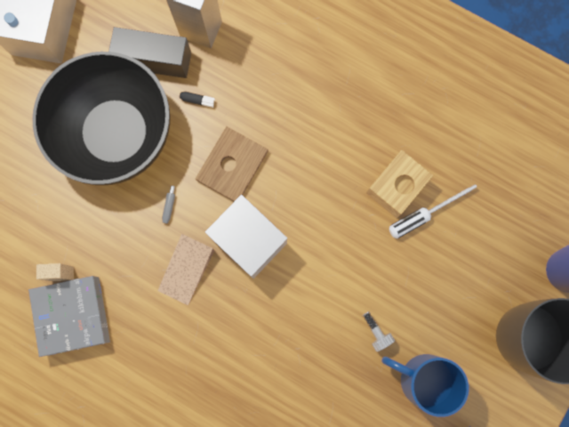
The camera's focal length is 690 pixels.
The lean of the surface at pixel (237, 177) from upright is 90°.
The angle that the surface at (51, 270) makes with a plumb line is 90°.
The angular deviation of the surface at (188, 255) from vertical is 71°.
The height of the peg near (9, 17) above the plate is 1.2 cm.
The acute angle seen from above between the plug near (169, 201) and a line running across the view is 79°.
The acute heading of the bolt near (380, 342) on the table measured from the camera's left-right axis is 59°.
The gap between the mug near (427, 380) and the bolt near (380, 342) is 1.1 cm.
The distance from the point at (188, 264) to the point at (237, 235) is 9.0 cm.
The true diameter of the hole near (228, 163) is 2.1 cm.
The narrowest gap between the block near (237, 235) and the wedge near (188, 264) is 0.8 cm.
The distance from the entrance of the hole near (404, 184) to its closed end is 1.3 cm.
